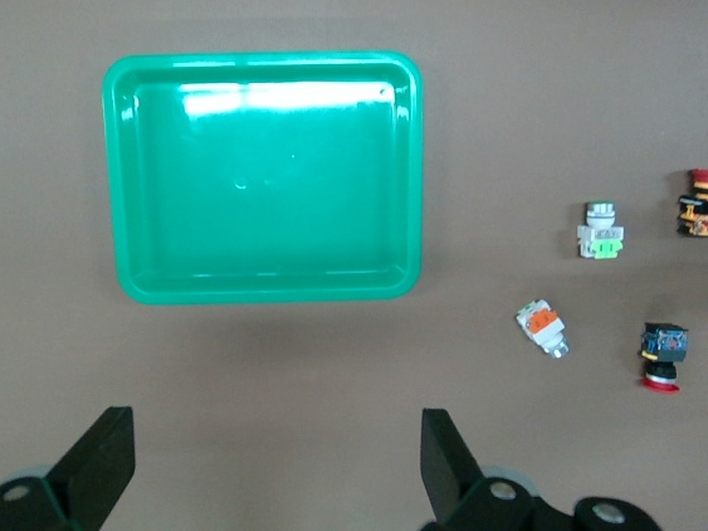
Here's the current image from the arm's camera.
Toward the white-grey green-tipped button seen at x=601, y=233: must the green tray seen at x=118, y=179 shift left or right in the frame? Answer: right
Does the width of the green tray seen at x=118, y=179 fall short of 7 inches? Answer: no
